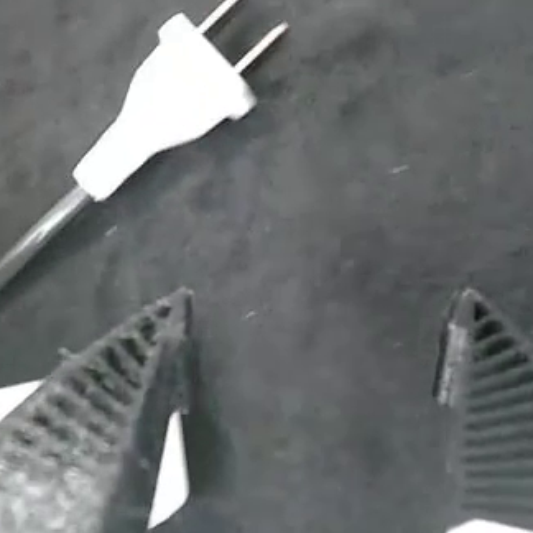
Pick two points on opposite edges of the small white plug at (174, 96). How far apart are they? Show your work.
Actual span ≈ 2.1 cm
Opposite edges: (141, 63), (209, 131)
Span in the image = √((209 - 141)² + (131 - 63)²) = 96 px
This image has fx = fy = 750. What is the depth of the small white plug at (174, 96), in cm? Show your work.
Distance from the camera = focal length × actual span / span in the image = 750 × 2.1 / 96 = 16.4 cm
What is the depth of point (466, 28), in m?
0.15
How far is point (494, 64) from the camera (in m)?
0.15
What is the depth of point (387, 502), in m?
0.15
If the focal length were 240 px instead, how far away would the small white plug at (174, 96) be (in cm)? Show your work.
Distance from the camera = focal length × actual span / span in the image = 240 × 2.1 / 96 = 5.2 cm
